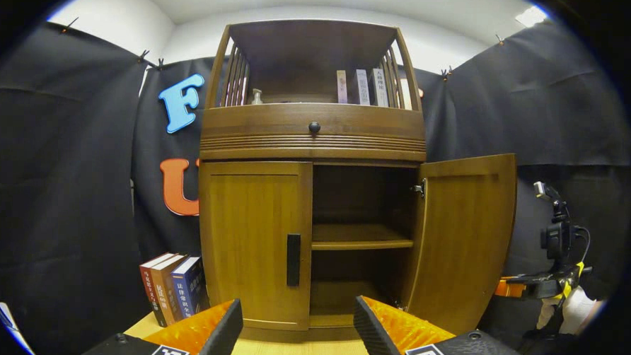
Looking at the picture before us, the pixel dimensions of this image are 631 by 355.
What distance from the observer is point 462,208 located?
373 mm

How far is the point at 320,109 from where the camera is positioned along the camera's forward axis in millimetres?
513

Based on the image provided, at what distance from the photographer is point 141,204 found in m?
0.879

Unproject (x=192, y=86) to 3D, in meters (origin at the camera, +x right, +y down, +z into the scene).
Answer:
(-0.606, -0.547, 0.947)

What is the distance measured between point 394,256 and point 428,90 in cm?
107.7

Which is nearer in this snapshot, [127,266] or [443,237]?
[443,237]

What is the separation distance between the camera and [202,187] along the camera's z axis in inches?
19.31

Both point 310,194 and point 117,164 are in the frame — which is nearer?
point 310,194

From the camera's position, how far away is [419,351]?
0.059 meters

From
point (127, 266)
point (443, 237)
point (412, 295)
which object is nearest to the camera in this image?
point (443, 237)

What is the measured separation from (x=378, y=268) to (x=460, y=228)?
51.6 centimetres

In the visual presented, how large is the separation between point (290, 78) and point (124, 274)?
4.151 feet

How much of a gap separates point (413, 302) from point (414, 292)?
0.035 metres

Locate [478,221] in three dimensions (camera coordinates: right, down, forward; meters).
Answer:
(0.297, 0.079, 0.325)

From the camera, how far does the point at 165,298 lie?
0.461 m

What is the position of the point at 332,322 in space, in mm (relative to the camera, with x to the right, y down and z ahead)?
(60, 517, 577)

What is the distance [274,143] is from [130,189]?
86.3 cm

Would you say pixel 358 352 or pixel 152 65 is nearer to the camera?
pixel 358 352

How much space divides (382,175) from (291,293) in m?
0.583

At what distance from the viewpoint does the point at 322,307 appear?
665 mm

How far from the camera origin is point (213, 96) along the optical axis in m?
0.534

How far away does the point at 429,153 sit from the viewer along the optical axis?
1085 mm

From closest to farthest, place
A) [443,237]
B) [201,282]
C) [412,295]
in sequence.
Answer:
[443,237], [412,295], [201,282]
